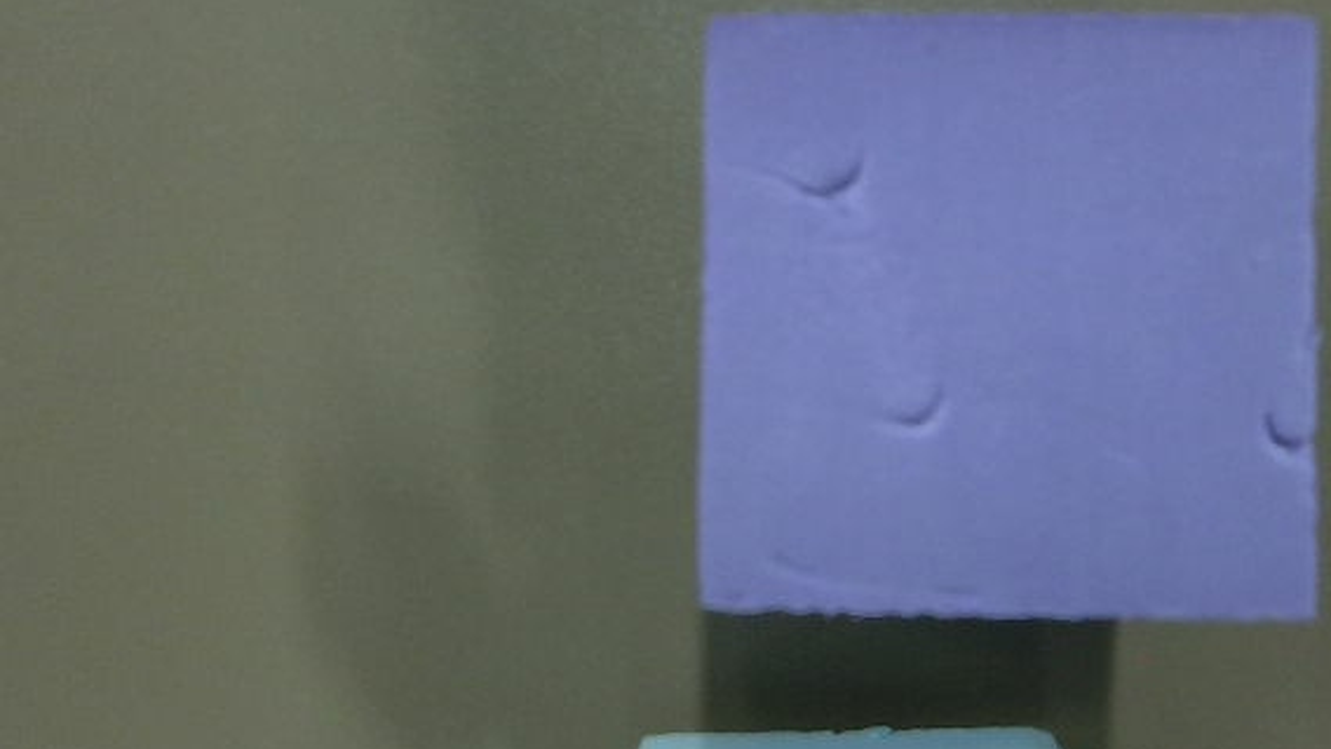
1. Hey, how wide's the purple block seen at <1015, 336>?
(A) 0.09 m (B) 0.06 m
(B) 0.06 m
